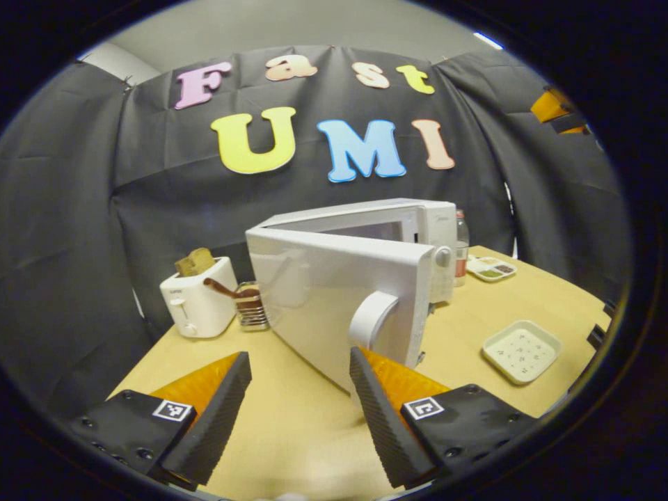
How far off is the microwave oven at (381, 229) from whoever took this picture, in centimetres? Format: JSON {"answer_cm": 46.8}
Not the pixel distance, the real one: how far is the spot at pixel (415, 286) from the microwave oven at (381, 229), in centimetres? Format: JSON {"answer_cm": 32.9}
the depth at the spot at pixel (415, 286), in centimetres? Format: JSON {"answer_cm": 15.1}
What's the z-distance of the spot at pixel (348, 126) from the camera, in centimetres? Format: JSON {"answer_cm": 85.0}
